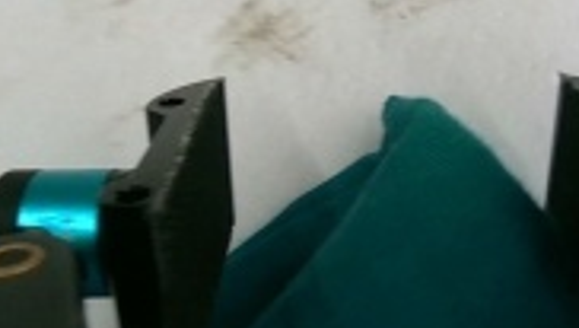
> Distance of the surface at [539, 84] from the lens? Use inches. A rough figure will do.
5 inches
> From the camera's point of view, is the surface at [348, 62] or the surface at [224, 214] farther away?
the surface at [348, 62]
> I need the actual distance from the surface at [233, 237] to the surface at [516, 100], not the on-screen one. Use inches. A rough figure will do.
2 inches
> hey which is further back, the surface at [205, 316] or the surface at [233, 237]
the surface at [233, 237]
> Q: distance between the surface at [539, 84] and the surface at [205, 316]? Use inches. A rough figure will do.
3 inches
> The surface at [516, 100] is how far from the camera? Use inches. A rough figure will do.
5 inches
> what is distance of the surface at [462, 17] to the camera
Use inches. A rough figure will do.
5 inches
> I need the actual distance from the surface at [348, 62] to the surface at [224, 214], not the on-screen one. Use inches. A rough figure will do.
2 inches
